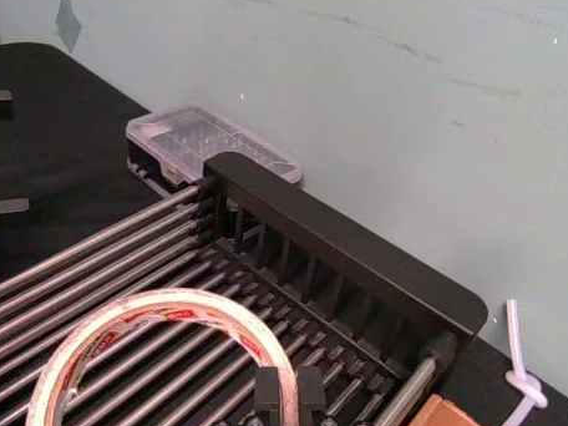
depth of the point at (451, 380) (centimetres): 33.7
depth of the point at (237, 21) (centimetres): 44.1
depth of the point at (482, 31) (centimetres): 29.8
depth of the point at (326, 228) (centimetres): 31.4
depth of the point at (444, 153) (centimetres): 34.6
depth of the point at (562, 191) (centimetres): 29.9
